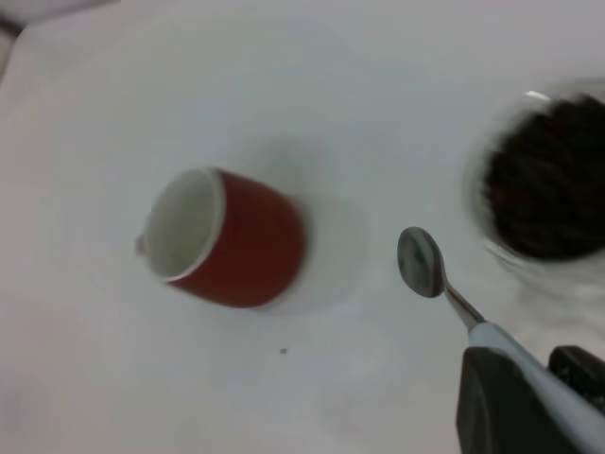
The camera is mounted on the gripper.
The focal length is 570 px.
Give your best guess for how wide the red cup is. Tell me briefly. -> That'd be about 10.9 centimeters.
